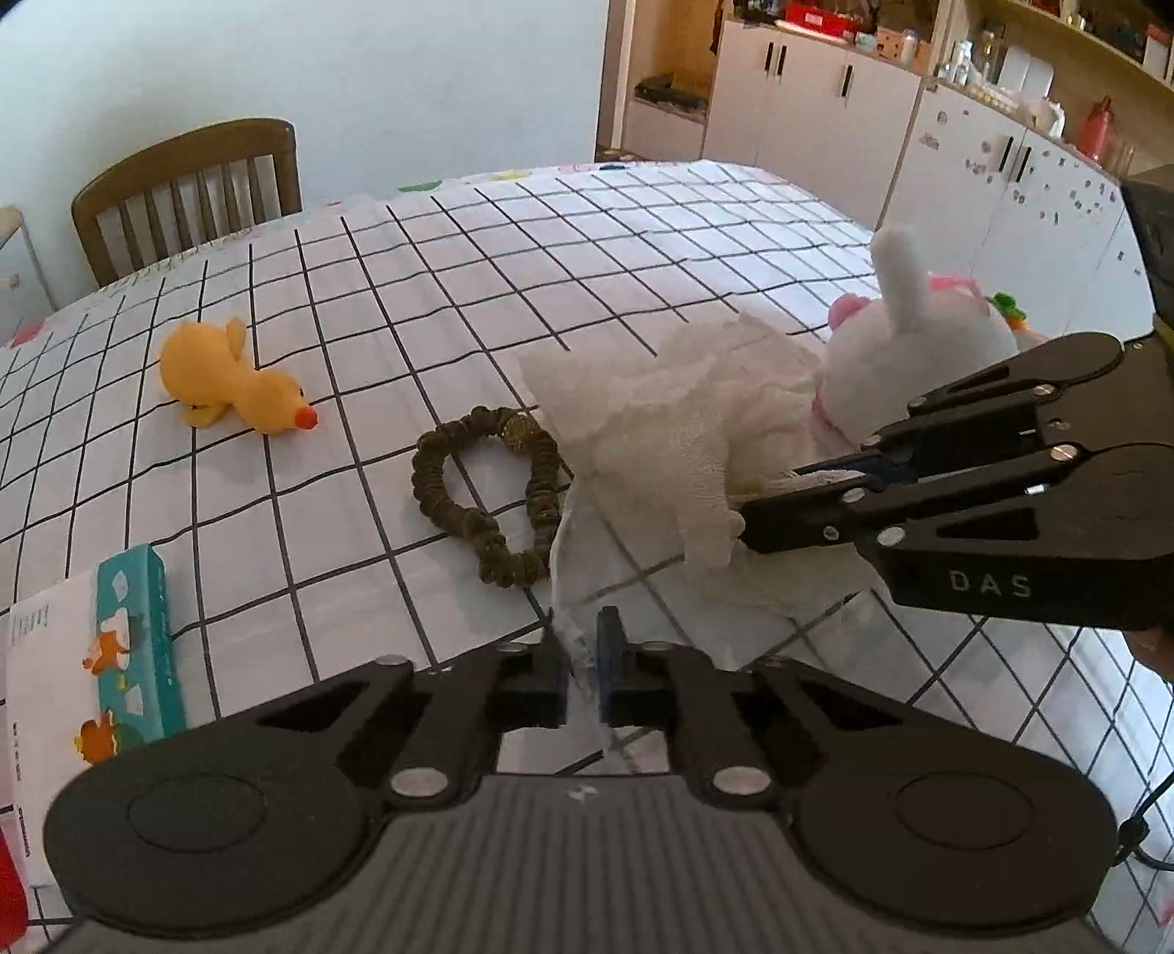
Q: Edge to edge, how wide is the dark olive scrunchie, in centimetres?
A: 5.3 cm
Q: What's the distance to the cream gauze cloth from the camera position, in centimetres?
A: 17.3 cm
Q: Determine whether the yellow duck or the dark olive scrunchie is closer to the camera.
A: The dark olive scrunchie
